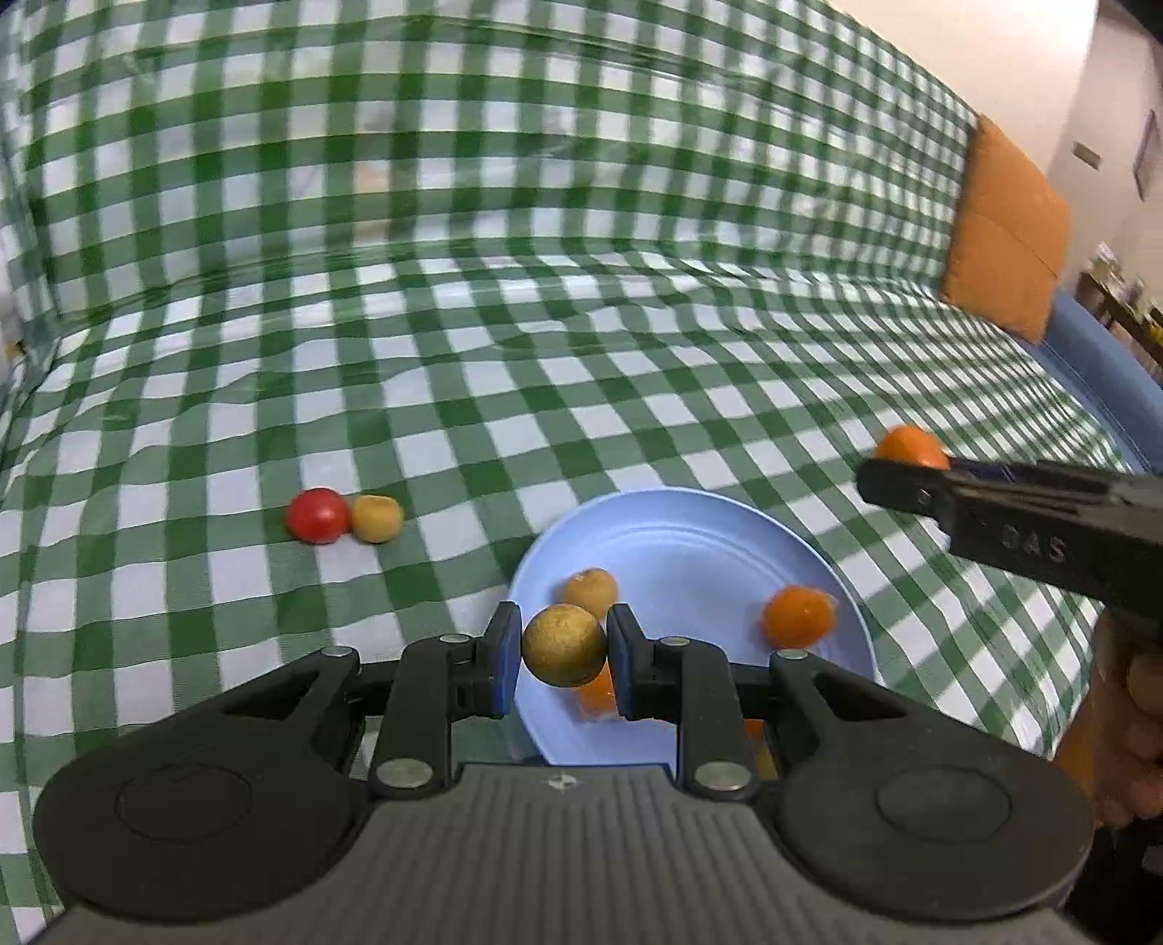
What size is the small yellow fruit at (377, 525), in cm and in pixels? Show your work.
Actual size ≈ 2.6 cm
Endpoints: (377, 495), (377, 543)
Apparent size = 543 - 495 = 48 px
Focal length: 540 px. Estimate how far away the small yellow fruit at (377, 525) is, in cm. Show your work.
Depth = focal length * actual size / apparent size = 540 * 2.6 / 48 = 29.2 cm
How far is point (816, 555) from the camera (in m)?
0.294
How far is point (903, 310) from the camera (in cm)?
69.7
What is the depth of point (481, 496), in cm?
31.3
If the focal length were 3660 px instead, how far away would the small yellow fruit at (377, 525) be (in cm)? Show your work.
Depth = focal length * actual size / apparent size = 3660 * 2.6 / 48 = 198.2 cm
